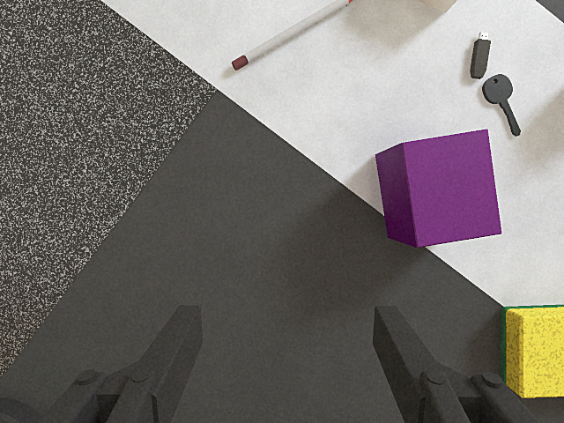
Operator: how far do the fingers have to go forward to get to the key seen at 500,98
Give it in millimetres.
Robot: 190
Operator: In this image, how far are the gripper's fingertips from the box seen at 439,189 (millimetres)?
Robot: 159
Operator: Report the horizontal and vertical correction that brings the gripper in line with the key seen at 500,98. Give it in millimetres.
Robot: right: 187 / up: 105
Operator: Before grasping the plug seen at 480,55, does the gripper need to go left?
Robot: No.
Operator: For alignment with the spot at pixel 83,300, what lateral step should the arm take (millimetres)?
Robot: left: 182
